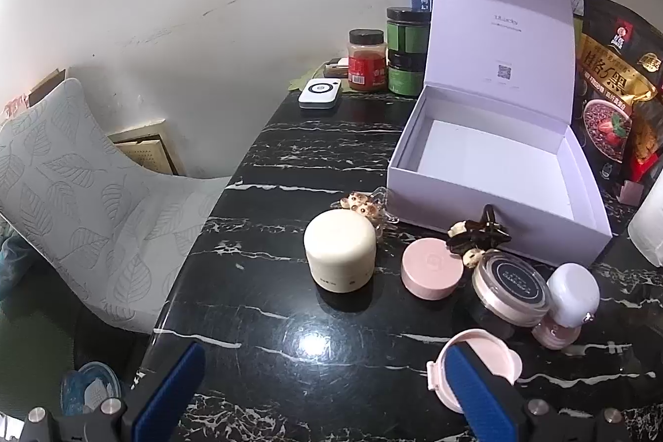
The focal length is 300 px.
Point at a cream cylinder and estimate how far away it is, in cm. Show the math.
Location: (339, 241)
Edges: (339, 209), (339, 292)
Size in the image = 292 - 209 = 83 px
True size ≈ 6.4 cm
Depth = focal length · true size / size in the image = 300 · 6.4 / 83 = 23.1 cm
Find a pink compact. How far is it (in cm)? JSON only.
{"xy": [433, 269], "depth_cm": 22.3}
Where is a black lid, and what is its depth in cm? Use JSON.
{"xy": [361, 35], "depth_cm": 39.8}
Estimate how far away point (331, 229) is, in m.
0.223
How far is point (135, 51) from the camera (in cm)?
56.1
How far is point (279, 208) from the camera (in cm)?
31.3
